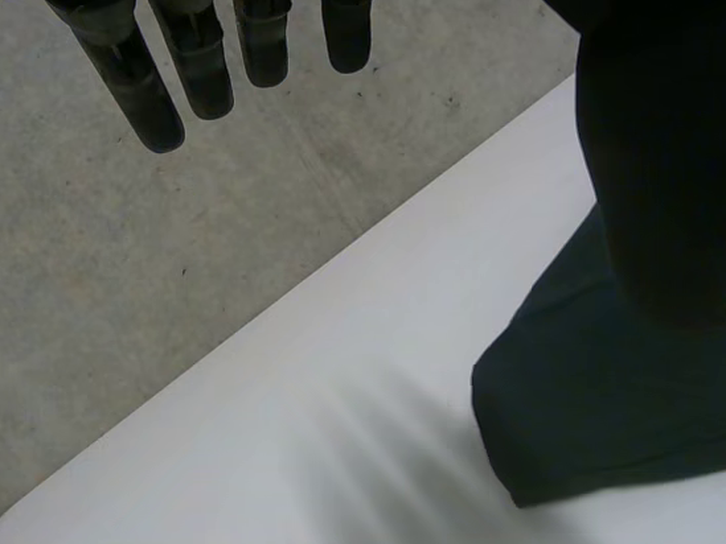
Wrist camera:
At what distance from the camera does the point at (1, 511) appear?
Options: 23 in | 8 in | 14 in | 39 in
23 in
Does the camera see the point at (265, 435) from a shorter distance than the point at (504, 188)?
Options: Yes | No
Yes
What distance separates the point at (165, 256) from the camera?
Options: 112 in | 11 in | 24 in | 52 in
24 in
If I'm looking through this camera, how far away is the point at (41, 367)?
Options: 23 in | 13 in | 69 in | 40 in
23 in
